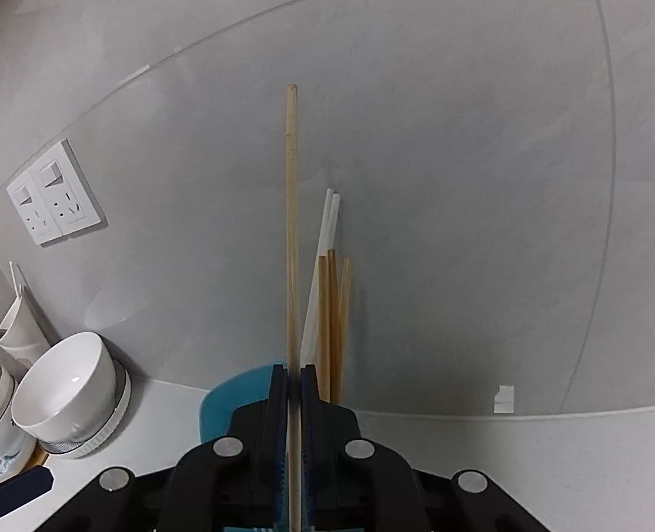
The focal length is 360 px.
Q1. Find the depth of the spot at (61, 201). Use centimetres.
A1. 27.9 cm

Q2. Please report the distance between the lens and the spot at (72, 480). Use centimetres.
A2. 31.8 cm

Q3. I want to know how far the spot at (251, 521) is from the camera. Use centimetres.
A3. 6.2 cm

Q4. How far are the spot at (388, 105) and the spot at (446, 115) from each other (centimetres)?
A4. 3.0 cm

